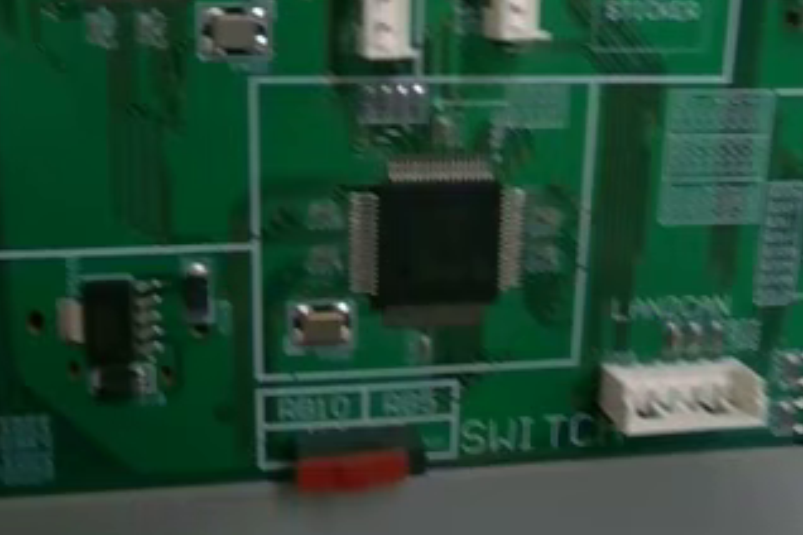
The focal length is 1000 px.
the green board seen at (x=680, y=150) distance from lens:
8 cm
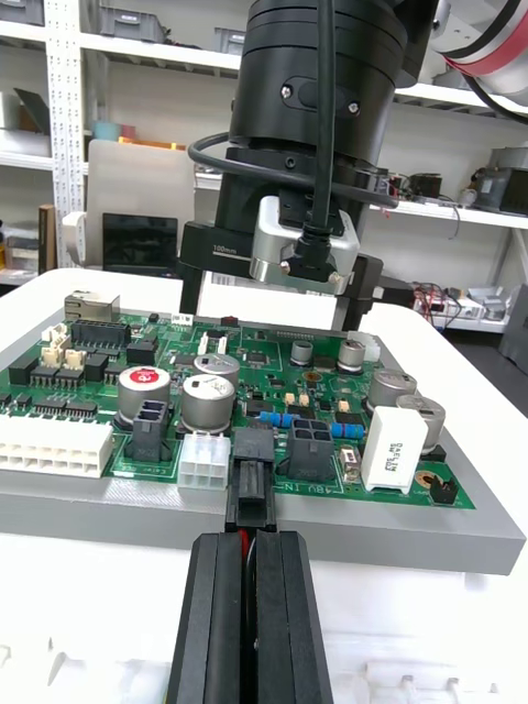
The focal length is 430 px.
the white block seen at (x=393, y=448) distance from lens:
13 cm
